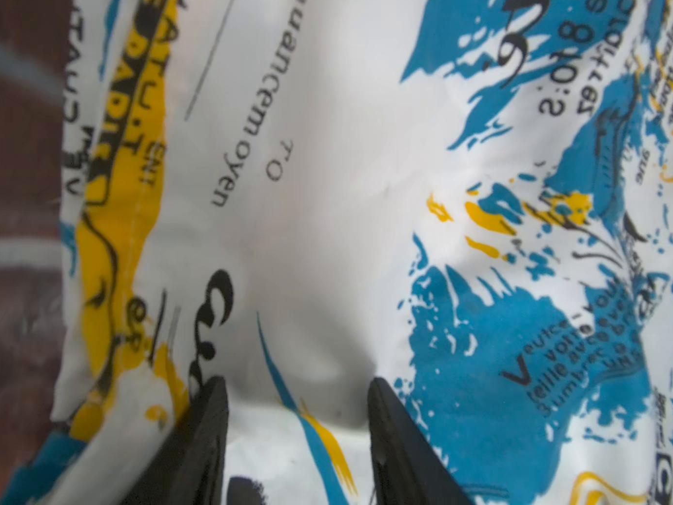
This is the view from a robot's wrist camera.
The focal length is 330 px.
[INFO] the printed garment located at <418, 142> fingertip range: 3 inches
